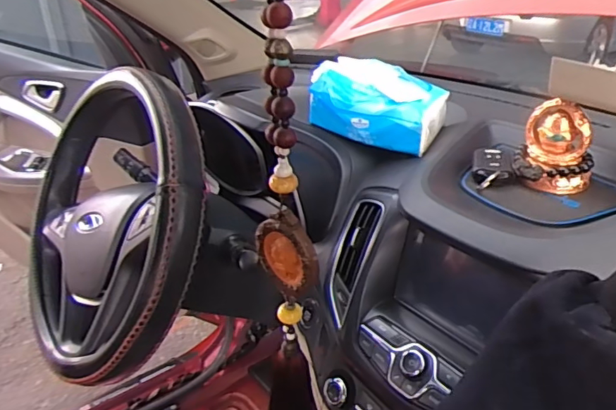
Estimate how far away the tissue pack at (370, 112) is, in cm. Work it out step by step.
Edges: (310, 84), (443, 125)
Actual size: about 17.3 cm
Size in pixels = sqrt((443 - 310)^2 + (125 - 84)^2) = 139 px
Focal length: about 510 px
Depth = focal length * actual size / size in pixels = 510 * 17.3 / 139 = 63.5 cm
